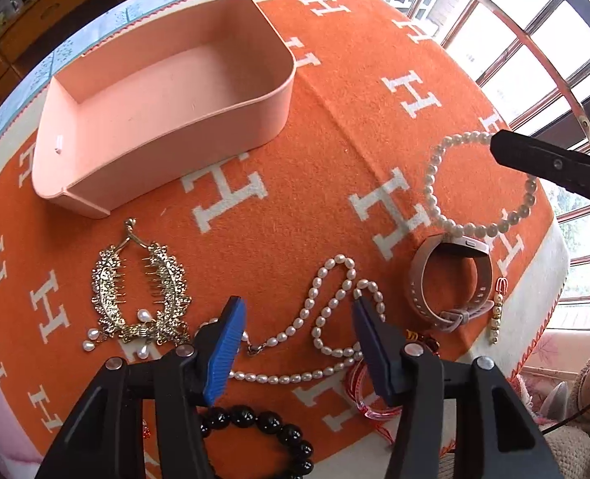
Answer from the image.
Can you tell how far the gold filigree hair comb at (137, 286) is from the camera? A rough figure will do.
The gold filigree hair comb at (137, 286) lies at roughly 133 mm from the camera.

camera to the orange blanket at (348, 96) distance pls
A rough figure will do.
The distance between the lens and the orange blanket at (348, 96) is 167 mm.

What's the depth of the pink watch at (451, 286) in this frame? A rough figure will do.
The camera is separated from the pink watch at (451, 286) by 150 mm.

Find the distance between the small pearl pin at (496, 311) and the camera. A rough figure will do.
The picture puts the small pearl pin at (496, 311) at a depth of 146 mm.

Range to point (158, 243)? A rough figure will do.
In this image, the depth of point (158, 243) is roughly 137 mm.

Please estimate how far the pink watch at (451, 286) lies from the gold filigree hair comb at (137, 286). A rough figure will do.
As the crow flies, the pink watch at (451, 286) to the gold filigree hair comb at (137, 286) is 206 mm.

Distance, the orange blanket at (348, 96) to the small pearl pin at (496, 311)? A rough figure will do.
A string stretched from the orange blanket at (348, 96) to the small pearl pin at (496, 311) would measure 203 mm.

